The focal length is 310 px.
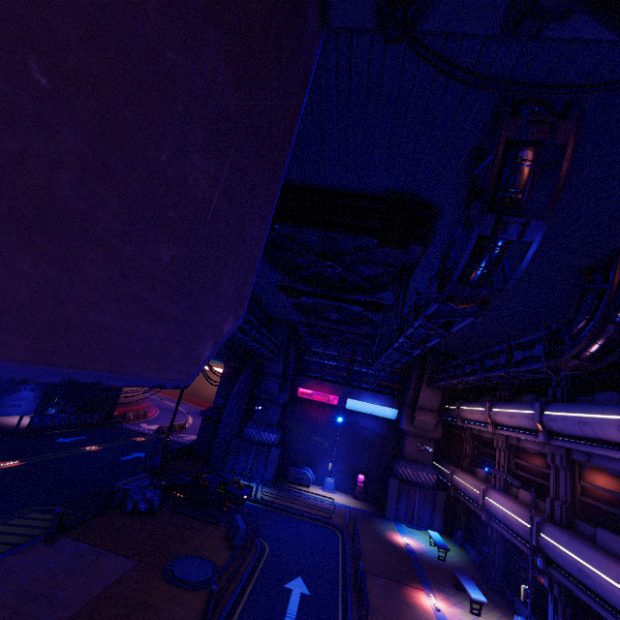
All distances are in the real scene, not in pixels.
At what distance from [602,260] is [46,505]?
943 inches

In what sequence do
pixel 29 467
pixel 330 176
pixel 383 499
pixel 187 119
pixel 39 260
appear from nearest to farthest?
pixel 39 260 → pixel 187 119 → pixel 330 176 → pixel 29 467 → pixel 383 499

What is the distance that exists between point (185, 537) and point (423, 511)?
1698 cm

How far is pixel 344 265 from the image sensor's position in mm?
10375

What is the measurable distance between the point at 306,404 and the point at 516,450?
16.9 metres

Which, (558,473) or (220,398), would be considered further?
(220,398)

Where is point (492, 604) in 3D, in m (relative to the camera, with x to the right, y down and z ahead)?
(8.58, 13.86, 14.56)

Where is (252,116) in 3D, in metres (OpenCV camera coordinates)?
(-0.48, -1.60, 2.56)

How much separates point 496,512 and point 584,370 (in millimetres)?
10399

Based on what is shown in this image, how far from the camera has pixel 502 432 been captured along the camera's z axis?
1717cm

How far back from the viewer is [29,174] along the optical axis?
103 cm

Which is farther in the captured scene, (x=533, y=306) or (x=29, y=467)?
(x=29, y=467)

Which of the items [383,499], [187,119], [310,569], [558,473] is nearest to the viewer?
[187,119]

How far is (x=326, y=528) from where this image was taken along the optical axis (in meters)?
19.3

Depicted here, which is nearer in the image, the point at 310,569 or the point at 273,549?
the point at 310,569

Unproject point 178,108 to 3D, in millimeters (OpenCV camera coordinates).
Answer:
(-710, -1087, 1677)

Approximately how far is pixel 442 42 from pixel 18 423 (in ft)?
110

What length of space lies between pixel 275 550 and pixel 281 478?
12.0 m

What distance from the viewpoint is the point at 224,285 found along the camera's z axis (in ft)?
8.63

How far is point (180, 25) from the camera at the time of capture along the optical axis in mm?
1577

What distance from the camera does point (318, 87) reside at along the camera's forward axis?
5520mm

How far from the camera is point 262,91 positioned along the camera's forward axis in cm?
266

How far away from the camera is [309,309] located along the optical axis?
17781mm
